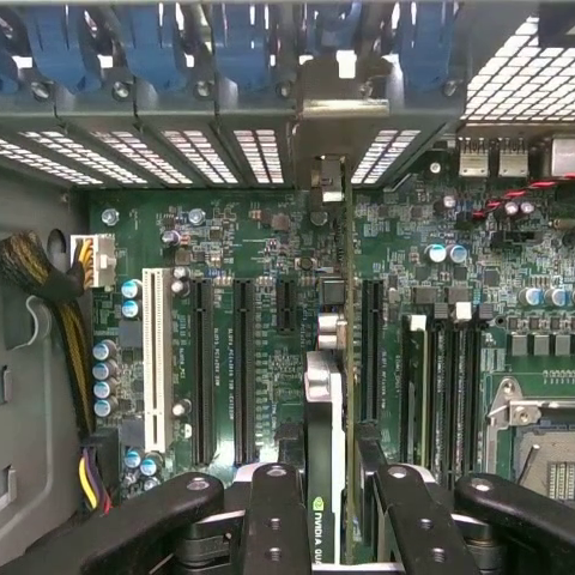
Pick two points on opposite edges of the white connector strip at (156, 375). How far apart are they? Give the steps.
Physical size: about 8.5 cm
Edges: (156, 268), (156, 451)
Size in the image = 451 - 268 = 183 px
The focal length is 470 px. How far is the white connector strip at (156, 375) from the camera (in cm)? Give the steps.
Depth = focal length * physical size / size in the image = 470 * 8.5 / 183 = 21.8 cm
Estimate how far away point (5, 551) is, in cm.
17.4
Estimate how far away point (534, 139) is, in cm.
20.4
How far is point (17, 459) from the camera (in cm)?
18.3
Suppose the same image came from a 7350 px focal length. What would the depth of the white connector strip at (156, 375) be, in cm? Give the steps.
Depth = focal length * physical size / size in the image = 7350 * 8.5 / 183 = 341.4 cm
